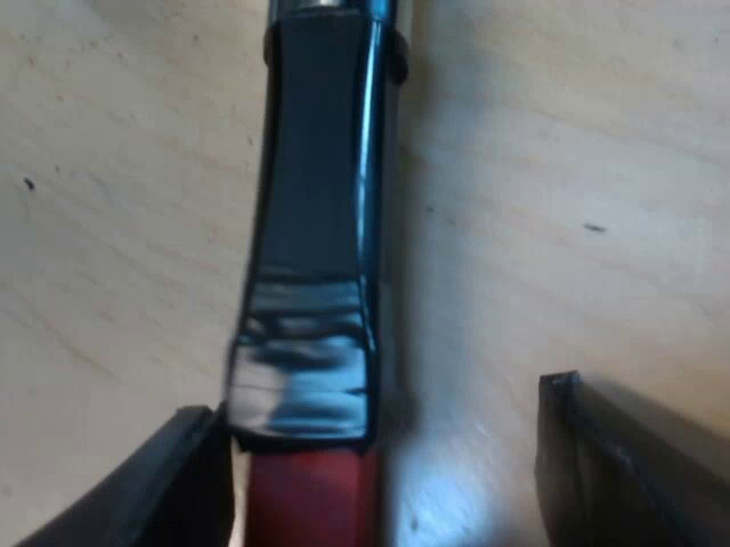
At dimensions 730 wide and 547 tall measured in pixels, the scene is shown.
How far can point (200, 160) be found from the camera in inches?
5.92

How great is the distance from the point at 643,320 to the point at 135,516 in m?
0.09

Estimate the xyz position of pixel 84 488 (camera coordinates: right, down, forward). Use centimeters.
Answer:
(-5.6, 3.9, 13.7)

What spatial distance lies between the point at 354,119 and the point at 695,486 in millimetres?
69

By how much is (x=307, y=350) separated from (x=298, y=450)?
0.049 ft

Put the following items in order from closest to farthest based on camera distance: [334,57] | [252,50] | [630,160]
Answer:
[334,57] < [630,160] < [252,50]

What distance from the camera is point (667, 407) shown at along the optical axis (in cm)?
12.1

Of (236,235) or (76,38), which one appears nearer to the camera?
(236,235)

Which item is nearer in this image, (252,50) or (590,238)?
(590,238)

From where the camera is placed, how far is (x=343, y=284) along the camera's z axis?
4.15 inches

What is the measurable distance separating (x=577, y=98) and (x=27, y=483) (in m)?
0.13

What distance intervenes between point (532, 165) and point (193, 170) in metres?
0.07

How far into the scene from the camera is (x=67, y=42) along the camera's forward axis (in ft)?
0.54

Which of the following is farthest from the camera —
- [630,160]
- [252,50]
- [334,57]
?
[252,50]

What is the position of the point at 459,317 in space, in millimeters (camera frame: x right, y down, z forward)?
(16, 6, 131)

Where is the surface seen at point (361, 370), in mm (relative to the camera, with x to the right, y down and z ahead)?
(-2, 12, 102)

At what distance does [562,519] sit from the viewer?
0.353 ft

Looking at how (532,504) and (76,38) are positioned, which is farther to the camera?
(76,38)

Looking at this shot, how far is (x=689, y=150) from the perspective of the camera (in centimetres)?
13.1

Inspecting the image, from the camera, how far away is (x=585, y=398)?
0.339ft

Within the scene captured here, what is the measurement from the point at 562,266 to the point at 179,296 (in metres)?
0.08

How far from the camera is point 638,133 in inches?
5.26

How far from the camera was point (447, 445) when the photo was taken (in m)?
0.13
